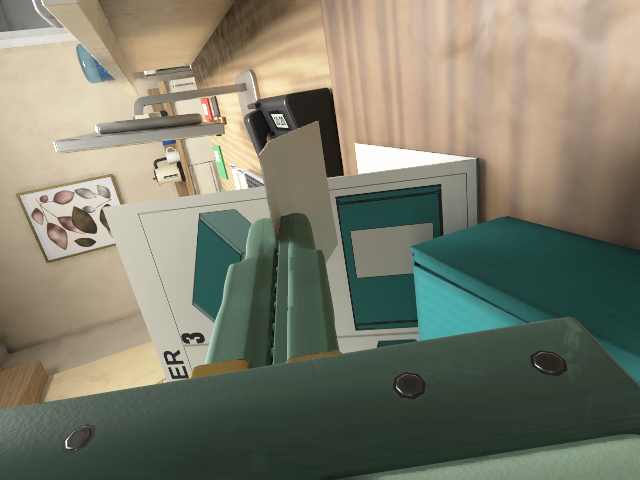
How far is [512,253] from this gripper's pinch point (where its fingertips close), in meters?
0.134

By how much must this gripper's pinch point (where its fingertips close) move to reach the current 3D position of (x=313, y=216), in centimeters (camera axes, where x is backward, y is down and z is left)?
(-5.6, -1.2, -1.1)

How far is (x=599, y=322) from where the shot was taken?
0.148 metres

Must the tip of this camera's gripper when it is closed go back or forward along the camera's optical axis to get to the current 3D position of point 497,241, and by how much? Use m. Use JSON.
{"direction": "forward", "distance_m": 0.079}

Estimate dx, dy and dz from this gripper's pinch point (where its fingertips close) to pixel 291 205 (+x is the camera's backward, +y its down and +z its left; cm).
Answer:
(-2.4, -1.5, -0.1)

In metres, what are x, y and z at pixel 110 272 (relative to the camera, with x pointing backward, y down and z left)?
(-3.490, 0.291, 1.875)

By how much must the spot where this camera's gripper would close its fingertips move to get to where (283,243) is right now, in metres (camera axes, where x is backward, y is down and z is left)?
(0.024, 0.002, -0.002)

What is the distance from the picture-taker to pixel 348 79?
1.392 ft

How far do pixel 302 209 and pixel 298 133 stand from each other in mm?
37

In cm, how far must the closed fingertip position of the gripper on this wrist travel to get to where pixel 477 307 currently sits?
11.3

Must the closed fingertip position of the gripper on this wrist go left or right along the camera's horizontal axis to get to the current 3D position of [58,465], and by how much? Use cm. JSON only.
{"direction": "left", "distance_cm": 2.3}

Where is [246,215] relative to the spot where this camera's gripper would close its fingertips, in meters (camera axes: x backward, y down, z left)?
(-0.162, -0.019, 0.045)

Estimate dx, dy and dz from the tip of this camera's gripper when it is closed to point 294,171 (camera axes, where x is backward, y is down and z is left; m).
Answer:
(-0.030, -0.031, -0.002)

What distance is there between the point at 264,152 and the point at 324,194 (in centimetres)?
9.9

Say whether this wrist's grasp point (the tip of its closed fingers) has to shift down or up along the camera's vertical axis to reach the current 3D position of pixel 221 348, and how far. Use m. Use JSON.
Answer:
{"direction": "down", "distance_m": 0.025}

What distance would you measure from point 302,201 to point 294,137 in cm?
3.1

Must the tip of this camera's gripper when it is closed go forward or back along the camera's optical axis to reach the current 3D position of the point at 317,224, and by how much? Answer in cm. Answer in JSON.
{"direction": "forward", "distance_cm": 6.1}

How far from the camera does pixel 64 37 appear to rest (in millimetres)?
2907

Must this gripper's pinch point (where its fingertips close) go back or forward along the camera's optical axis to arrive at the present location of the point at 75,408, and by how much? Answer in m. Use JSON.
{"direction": "back", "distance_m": 0.088}

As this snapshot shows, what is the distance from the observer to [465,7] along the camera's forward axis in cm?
25.4
